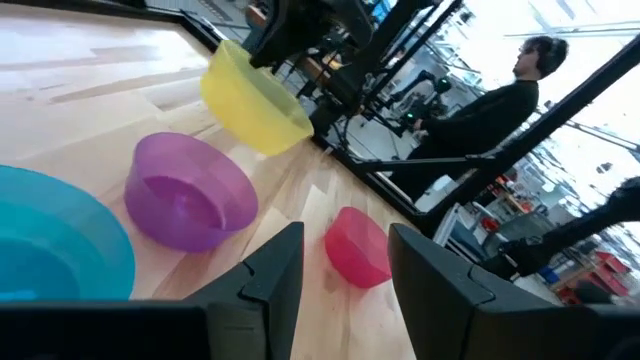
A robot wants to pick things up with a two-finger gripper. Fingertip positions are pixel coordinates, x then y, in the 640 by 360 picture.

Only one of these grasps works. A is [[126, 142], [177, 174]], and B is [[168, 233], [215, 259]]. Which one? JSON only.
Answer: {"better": "A", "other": "finger_hits_object"}

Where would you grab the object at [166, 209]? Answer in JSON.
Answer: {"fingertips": [[213, 223], [240, 261]]}

